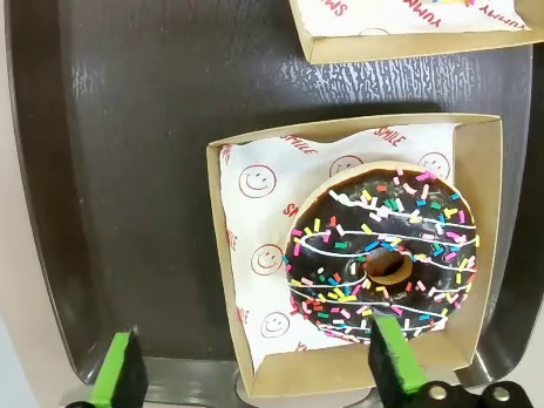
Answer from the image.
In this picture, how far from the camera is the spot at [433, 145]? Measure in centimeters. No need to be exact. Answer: ~20 centimeters
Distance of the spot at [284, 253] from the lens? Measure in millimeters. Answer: ~209 millimeters
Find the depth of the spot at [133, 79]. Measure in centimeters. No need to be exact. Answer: ~20 centimeters
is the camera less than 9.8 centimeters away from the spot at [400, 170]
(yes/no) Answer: no
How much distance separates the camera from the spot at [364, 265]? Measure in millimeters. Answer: ~189 millimeters
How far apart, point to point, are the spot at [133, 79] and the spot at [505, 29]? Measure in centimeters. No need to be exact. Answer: ~18 centimeters
